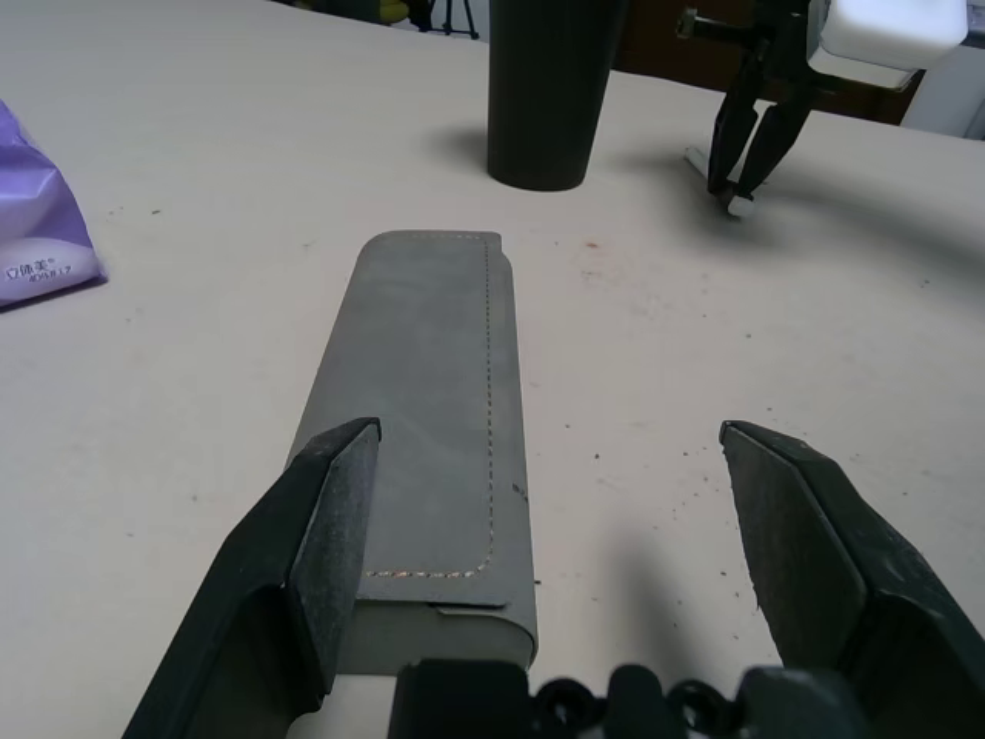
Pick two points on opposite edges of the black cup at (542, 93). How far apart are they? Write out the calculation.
Physical size ≈ 6.1 cm
Edges: (490, 93), (602, 95)
Size in the image = sqrt((602 - 490)^2 + (95 - 93)^2) = 112 px
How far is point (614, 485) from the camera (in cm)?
17.2
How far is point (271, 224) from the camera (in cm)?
28.4
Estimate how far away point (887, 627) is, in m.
0.07
